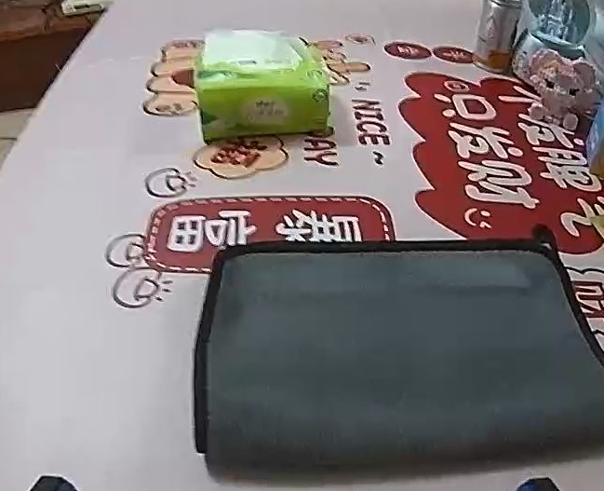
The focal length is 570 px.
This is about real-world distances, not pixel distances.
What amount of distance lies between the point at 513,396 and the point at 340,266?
0.167 meters

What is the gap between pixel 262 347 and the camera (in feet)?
1.271

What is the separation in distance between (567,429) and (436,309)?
0.135 metres

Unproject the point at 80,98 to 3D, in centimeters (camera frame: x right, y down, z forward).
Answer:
(-27.5, -19.2, 67.0)

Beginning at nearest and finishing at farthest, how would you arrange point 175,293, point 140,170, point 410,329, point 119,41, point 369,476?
1. point 369,476
2. point 410,329
3. point 175,293
4. point 140,170
5. point 119,41

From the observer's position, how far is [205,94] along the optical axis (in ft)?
1.817

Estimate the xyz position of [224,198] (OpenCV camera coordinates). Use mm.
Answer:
(-71, -44, 525)

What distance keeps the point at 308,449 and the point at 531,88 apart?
1.997ft

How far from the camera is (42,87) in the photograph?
2.010m

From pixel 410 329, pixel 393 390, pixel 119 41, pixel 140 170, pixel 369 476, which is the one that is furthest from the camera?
pixel 119 41

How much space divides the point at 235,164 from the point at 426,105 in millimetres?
250

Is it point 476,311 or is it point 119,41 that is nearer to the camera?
point 476,311

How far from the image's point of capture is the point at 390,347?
1.295ft

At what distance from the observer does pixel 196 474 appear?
33.3 cm

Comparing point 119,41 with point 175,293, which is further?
point 119,41

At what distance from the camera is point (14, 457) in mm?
332

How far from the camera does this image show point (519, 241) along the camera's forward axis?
0.477 meters

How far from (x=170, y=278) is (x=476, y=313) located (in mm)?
242

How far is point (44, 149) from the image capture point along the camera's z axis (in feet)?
1.932

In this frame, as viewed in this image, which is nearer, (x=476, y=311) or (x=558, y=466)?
(x=558, y=466)

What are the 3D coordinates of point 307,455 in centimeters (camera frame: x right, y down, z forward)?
(0.4, 12.5, 32.7)

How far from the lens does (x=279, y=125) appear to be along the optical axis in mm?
589

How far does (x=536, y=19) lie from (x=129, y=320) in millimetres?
626
